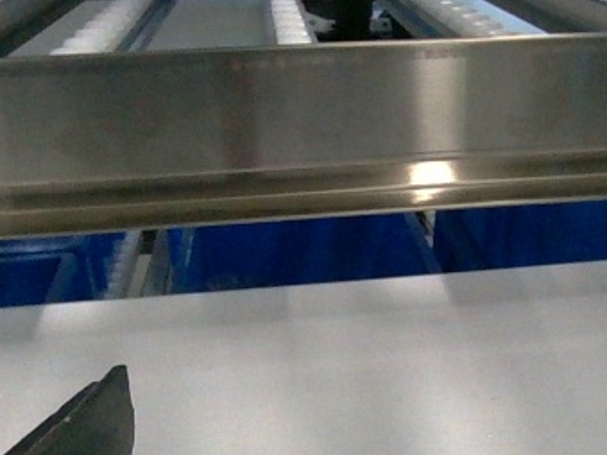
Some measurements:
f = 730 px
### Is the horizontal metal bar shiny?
Yes, it is shiny

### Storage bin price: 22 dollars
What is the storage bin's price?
22 dollars

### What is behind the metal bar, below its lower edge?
Blue bins or panels

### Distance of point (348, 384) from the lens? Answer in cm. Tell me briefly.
Estimated at 40.9 centimeters.

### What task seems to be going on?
Possibly picking items from bins

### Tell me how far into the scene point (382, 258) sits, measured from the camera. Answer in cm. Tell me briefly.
Roughly 116.0 centimeters.

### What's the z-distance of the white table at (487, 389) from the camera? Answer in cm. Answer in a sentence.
That's 40.0 centimeters.

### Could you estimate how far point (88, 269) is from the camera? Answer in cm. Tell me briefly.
Somewhere near 107.2 centimeters.

